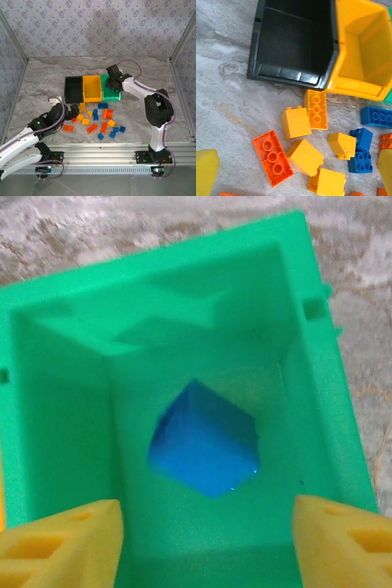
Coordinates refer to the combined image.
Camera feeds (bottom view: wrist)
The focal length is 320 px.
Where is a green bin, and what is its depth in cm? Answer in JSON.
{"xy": [55, 408], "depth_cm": 13.1}
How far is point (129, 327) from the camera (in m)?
0.153
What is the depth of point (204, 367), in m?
0.181
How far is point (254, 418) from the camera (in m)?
0.173
